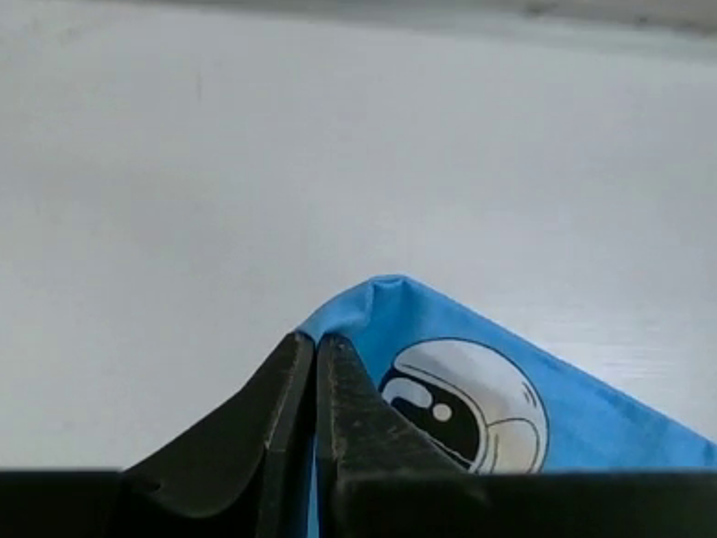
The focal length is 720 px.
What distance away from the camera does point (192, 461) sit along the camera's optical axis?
0.267 ft

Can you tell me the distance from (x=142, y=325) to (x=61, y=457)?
86 millimetres

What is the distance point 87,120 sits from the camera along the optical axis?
1.544ft

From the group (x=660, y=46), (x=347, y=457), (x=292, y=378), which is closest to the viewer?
(x=347, y=457)

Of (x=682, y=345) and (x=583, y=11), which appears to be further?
(x=583, y=11)

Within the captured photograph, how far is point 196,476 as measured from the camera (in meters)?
0.08

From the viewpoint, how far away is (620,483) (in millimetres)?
34

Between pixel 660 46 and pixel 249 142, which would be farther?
pixel 660 46

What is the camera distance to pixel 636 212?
48.8 centimetres

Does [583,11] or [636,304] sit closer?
[636,304]

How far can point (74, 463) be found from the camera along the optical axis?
0.40 meters

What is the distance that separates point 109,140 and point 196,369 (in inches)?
6.49

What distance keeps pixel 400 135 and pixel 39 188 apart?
0.24 m

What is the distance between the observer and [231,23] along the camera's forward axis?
0.51 m

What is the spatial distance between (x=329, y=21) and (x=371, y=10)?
0.03 metres

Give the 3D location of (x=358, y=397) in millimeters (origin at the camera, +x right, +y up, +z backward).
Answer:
(0, -19, -106)

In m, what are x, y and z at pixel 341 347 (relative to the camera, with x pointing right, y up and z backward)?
(-0.003, -0.015, -0.134)

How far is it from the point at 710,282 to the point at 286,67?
0.32m

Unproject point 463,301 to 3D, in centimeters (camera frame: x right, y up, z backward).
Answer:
(6.5, -2.0, -45.1)

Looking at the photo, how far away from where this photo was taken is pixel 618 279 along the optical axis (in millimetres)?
468

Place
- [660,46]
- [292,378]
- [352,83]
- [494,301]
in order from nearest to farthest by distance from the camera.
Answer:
1. [292,378]
2. [494,301]
3. [352,83]
4. [660,46]

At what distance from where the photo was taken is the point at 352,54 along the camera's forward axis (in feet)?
1.68

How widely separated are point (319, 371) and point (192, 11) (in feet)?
1.49
